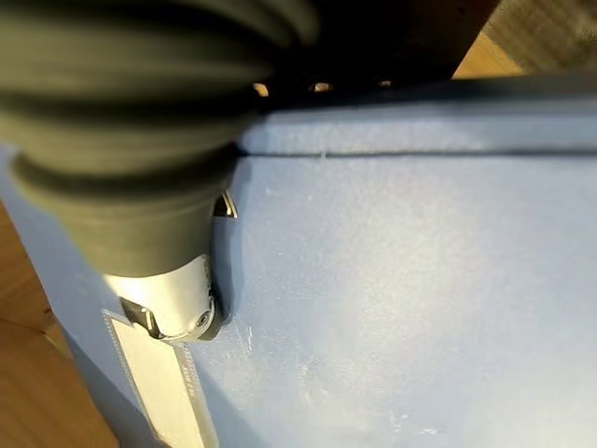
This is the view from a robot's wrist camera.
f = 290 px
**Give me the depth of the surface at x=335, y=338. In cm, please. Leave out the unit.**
9.2

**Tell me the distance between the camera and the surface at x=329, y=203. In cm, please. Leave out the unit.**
7.5

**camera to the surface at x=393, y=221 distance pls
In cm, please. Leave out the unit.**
7.1

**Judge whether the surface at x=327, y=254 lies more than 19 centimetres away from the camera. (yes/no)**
no

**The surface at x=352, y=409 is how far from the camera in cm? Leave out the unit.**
10.0

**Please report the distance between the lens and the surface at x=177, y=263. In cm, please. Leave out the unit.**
8.5

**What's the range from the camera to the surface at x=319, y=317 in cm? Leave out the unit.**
9.2

